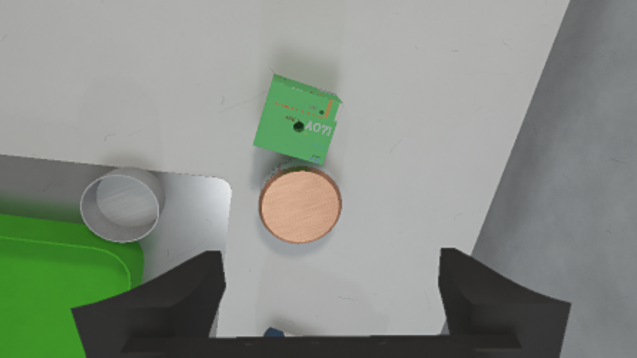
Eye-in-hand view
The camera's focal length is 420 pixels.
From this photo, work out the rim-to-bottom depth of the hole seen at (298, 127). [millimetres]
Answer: 14 millimetres
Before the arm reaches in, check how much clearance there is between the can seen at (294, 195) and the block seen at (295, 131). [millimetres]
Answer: 14 millimetres
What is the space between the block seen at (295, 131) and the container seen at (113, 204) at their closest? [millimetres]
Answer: 110 millimetres
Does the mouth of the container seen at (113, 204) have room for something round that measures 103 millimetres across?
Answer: no
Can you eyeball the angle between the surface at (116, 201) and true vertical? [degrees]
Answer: 90°
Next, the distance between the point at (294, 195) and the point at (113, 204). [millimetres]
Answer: 182 millimetres
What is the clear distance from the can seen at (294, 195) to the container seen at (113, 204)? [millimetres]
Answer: 93 millimetres
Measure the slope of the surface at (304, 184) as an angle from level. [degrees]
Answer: 0°
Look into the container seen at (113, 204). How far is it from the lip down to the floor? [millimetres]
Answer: 27 millimetres
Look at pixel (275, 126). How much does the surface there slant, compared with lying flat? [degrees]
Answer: 0°
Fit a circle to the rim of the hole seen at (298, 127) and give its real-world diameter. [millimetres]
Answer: 10 millimetres
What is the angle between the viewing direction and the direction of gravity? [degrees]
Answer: 20°
